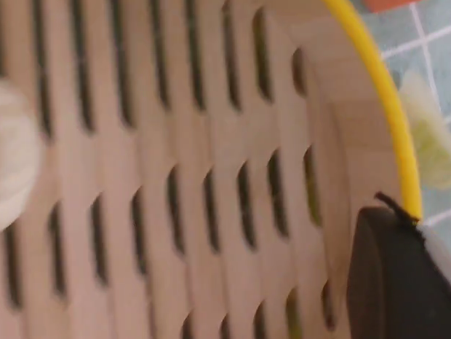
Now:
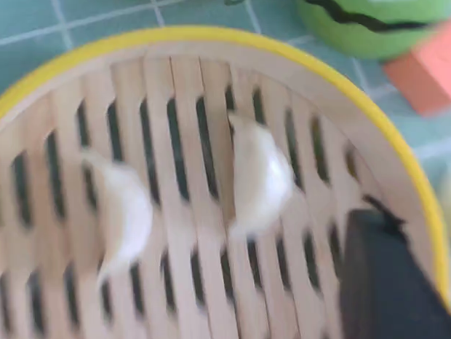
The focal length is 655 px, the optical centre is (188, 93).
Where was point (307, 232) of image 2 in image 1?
[242, 171]
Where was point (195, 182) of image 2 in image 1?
[101, 103]
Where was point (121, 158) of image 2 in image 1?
out of view
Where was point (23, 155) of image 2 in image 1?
out of view
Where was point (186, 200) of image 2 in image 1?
[88, 130]
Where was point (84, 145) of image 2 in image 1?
out of view
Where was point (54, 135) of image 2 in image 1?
out of view
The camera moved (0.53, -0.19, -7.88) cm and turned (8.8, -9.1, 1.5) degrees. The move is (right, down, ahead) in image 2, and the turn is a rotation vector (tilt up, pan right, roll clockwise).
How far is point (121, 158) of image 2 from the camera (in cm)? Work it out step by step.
In image 1: out of view, so can't triangulate
Depth by eye ≈ 29.3 cm
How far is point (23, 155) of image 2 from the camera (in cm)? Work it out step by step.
In image 1: out of view, so can't triangulate
Depth by eye ≈ 28.8 cm
